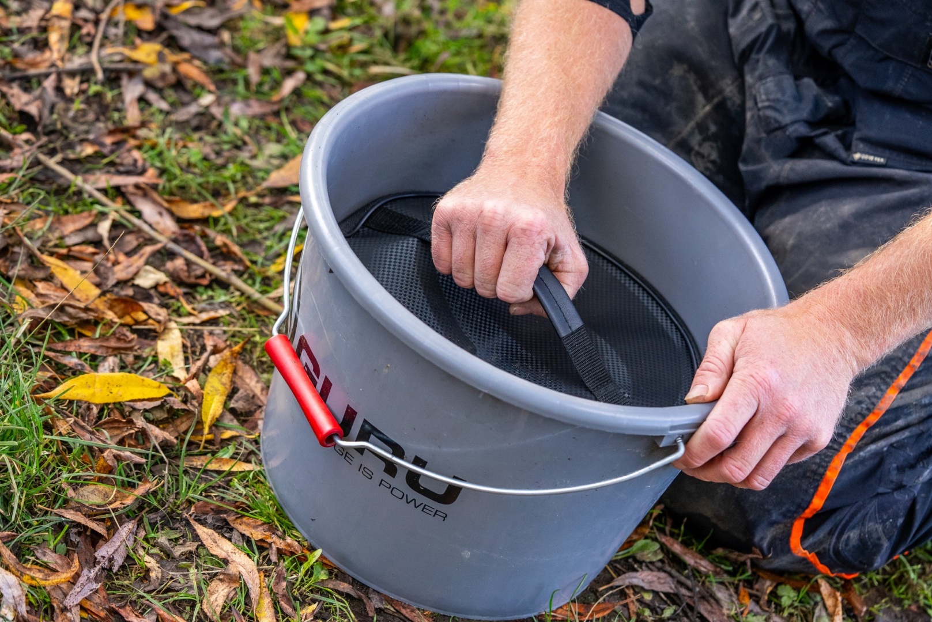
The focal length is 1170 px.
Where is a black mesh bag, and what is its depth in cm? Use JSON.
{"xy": [536, 347], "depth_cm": 83.0}
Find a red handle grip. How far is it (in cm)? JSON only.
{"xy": [303, 390], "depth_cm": 74.5}
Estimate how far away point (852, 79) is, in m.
0.95
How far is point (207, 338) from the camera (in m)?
0.98
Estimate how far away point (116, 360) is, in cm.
92.8
